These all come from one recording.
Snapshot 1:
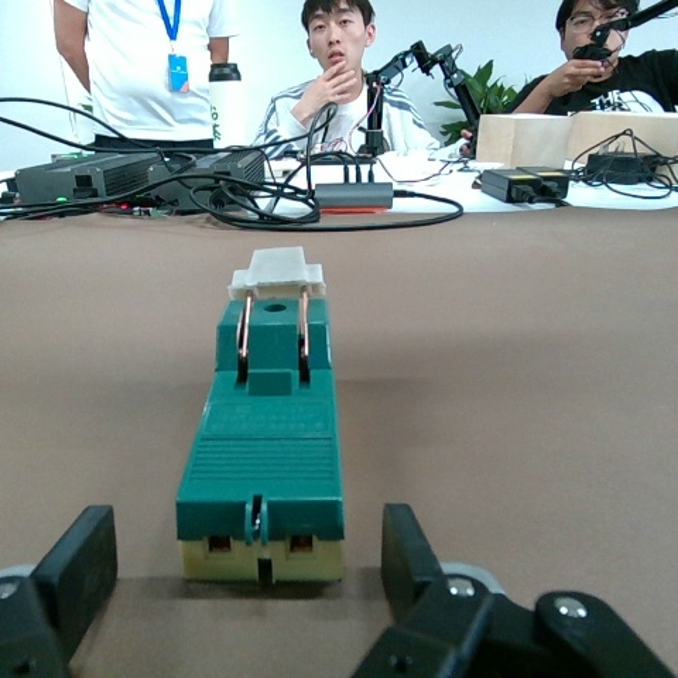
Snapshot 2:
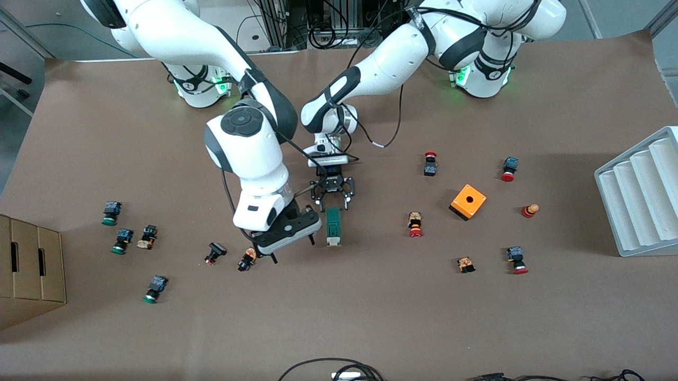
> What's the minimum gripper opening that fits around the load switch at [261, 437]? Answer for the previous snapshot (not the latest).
42 mm
